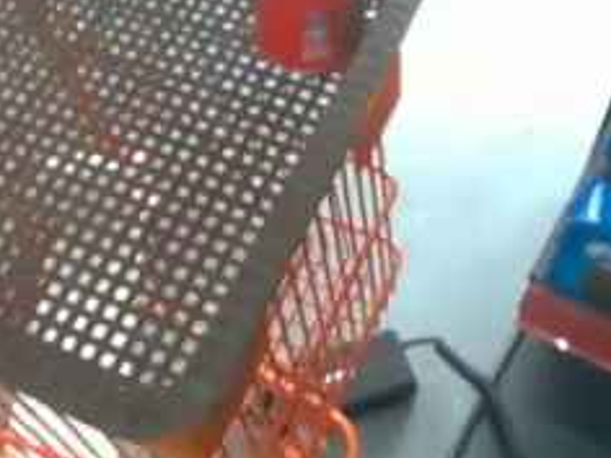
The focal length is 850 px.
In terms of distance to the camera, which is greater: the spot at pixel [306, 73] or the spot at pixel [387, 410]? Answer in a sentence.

Between the spot at pixel [306, 73] and the spot at pixel [387, 410], the more distant from the lens is the spot at pixel [387, 410].

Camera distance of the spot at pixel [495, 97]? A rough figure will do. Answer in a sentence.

The spot at pixel [495, 97] is at a depth of 59 in.

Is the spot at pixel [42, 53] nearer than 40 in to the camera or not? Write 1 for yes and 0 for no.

1

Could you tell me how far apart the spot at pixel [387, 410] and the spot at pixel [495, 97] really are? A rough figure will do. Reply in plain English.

Straight-line distance, the spot at pixel [387, 410] to the spot at pixel [495, 97]: 23 in.

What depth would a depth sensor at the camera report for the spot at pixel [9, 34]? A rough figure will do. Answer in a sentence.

By my estimate, the spot at pixel [9, 34] is 21 in from the camera.

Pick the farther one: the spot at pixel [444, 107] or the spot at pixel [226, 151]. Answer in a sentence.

When the spot at pixel [444, 107] and the spot at pixel [226, 151] are compared by camera distance, the farther is the spot at pixel [444, 107].

